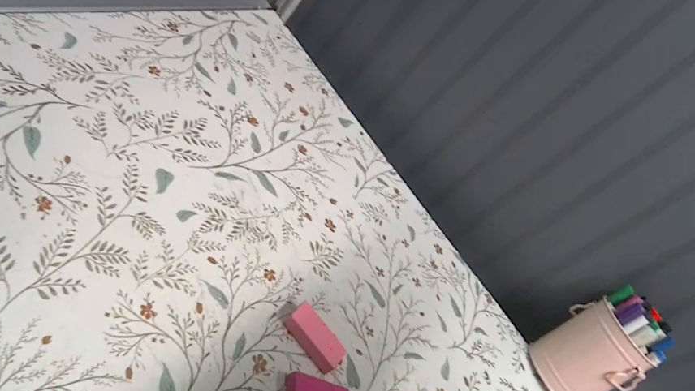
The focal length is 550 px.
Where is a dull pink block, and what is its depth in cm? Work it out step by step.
Pixel: (304, 324)
Edges: (294, 312), (337, 365)
Apparent size = √((337 − 294)² + (365 − 312)²) = 68 px
True size ≈ 6.0 cm
Distance = focal length × true size / apparent size = 550 × 6.0 / 68 = 48.5 cm
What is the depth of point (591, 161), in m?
0.706
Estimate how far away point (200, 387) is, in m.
0.421
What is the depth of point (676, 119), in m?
0.644
